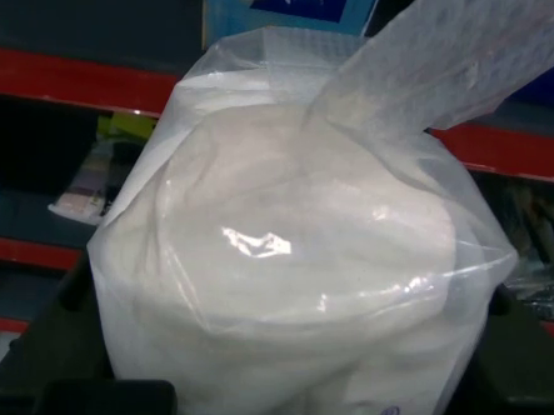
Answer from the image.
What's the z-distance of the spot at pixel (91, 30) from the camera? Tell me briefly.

34.7 cm, roughly.

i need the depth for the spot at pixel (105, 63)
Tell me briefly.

Approximately 33.0 cm.

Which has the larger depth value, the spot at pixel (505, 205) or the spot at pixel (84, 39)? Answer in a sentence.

The spot at pixel (505, 205), it's more distant.

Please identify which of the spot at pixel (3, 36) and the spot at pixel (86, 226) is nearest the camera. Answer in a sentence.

The spot at pixel (3, 36) is closer.

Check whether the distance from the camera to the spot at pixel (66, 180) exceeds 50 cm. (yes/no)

Yes

